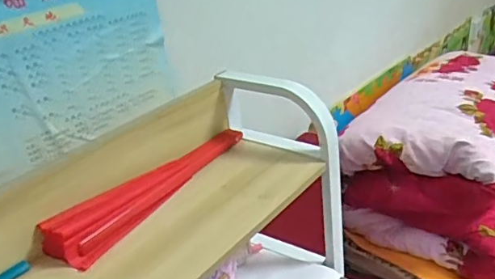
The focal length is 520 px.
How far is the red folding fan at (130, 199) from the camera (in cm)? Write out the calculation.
Edges: (41, 238), (241, 138)
Physical size ≈ 30.2 cm
Size in pixels = √((241 − 41)² + (238 − 138)²) = 224 px
Depth = focal length × physical size / size in pixels = 520 × 30.2 / 224 = 70.1 cm
